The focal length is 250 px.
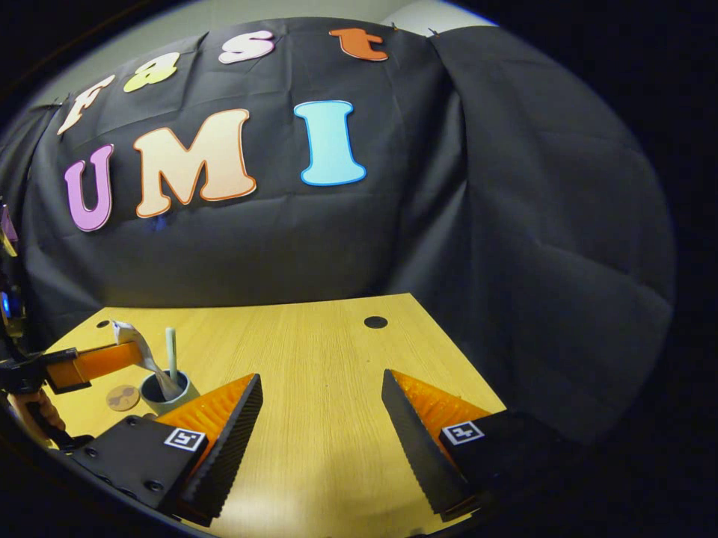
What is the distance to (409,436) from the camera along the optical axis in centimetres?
8.6

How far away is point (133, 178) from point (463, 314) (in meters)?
1.161

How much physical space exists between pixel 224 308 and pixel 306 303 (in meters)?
0.233

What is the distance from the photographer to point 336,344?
445mm

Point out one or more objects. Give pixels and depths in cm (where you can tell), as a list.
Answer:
- desktop (321,374): 36.0 cm
- cup (169,394): 17.9 cm
- upright toothbrush (171,352): 22.3 cm
- coaster (123,398)

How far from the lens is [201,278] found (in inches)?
22.85

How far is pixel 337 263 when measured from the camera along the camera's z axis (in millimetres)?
664

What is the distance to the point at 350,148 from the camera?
57.8 centimetres

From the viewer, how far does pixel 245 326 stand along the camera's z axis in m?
0.500

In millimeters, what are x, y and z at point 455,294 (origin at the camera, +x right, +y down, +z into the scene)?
(323, 90, 749)

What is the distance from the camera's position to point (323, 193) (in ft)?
1.965

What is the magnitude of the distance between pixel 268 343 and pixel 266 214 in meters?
0.367

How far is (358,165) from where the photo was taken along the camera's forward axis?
59.5cm

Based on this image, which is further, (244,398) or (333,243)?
(333,243)

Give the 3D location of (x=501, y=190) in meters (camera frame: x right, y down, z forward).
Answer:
(0.401, -0.243, 0.545)

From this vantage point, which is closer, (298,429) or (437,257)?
(298,429)

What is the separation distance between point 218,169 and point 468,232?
2.465ft
